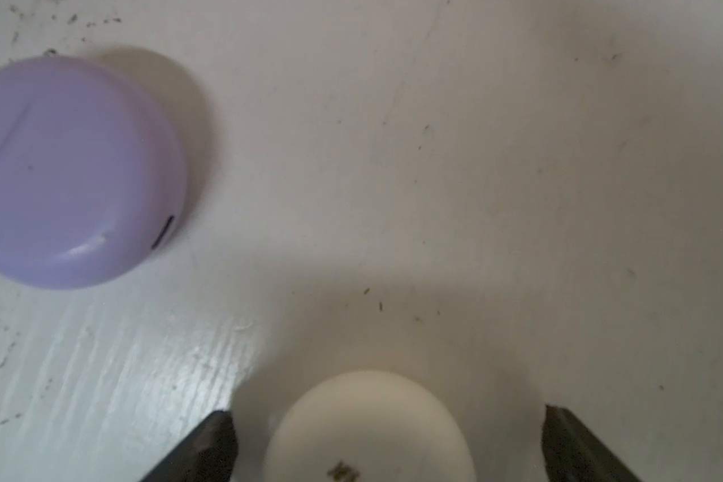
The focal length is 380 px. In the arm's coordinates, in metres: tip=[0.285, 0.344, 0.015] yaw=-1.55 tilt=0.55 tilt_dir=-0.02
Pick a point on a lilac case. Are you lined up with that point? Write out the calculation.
Lilac case: at (61, 169)
Where the gripper would land: (386, 427)
Gap right in the image ≈ -0.071 m
Gap up in the image ≈ 0.058 m
Image right, in the arm's axes = (cos(yaw), sin(yaw)) = (cos(-1.55), sin(-1.55)) = (0.021, -1.000)
Image up, in the arm's axes = (-sin(yaw), cos(yaw)) = (1.000, 0.021)
Move = gap right × image right + gap up × image up = -0.071 × (0.021, -1.000) + 0.058 × (1.000, 0.021) = (0.057, 0.072) m
Target = tip + move = (0.285, 0.344) + (0.057, 0.072) = (0.342, 0.416) m
Distance to move = √(0.057² + 0.072²) = 0.092 m
Lined up (within 0.02 m)? 0.092 ≥ 0.02, so no
